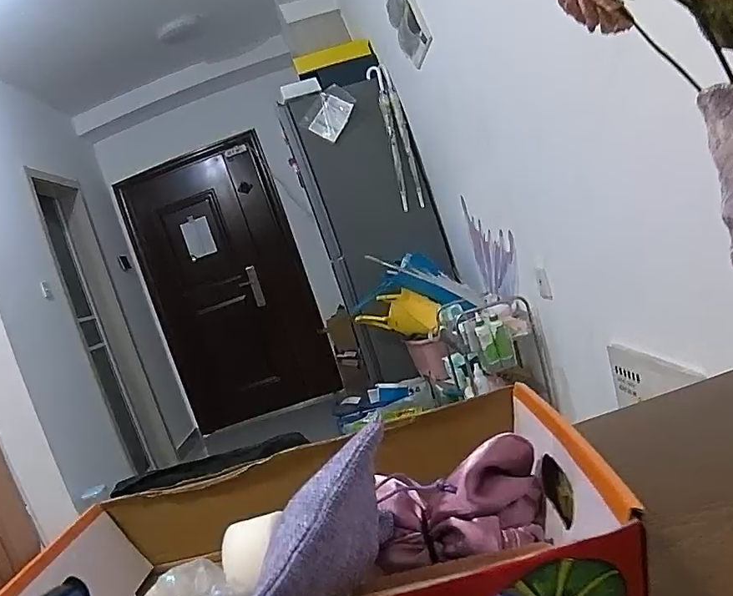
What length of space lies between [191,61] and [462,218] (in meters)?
2.71

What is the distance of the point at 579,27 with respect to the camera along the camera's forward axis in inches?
40.82

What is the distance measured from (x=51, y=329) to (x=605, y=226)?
2.69 meters

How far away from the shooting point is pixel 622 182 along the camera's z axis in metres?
1.11

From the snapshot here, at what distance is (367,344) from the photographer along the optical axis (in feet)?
9.92

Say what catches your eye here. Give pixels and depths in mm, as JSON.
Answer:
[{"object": "bunched pink satin pouch", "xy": [464, 505], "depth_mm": 310}]

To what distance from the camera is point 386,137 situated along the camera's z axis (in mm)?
2951

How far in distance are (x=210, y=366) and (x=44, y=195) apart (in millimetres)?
1868

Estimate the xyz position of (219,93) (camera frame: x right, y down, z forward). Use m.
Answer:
(-1.051, -1.599, 4.496)

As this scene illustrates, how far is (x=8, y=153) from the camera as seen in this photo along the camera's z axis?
300.3 cm

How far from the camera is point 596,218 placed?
1.28 m

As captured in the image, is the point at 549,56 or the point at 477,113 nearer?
the point at 549,56

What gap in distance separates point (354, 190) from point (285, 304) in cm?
189.4

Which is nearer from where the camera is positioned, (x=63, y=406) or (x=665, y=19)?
(x=665, y=19)

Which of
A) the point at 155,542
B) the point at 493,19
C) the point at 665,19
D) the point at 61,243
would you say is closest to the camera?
the point at 155,542

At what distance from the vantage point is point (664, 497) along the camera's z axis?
33.3 centimetres

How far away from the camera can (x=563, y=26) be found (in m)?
1.10

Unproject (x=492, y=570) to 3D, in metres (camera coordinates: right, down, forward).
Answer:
(0.045, 0.089, 0.192)
